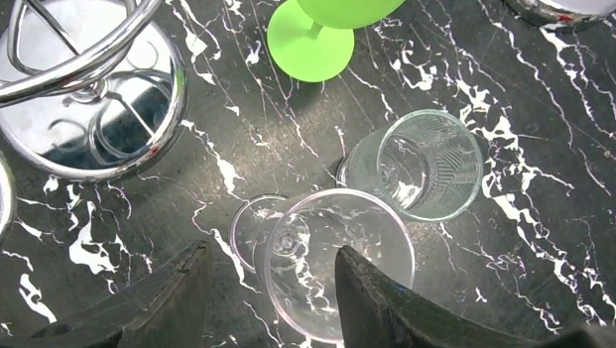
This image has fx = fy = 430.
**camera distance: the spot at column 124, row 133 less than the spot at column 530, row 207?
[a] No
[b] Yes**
b

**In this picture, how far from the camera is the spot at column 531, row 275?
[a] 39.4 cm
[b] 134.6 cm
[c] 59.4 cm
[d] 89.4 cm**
a

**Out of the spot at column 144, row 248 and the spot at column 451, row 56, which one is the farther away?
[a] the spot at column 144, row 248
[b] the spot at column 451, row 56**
b

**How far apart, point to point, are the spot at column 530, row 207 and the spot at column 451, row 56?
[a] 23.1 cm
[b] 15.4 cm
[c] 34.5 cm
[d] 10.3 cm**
b

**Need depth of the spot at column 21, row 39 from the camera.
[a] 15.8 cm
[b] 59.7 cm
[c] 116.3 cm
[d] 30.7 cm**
d

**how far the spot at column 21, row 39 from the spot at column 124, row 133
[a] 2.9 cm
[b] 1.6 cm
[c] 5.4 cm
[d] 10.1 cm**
d

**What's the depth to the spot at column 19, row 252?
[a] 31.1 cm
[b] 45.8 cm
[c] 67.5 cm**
a

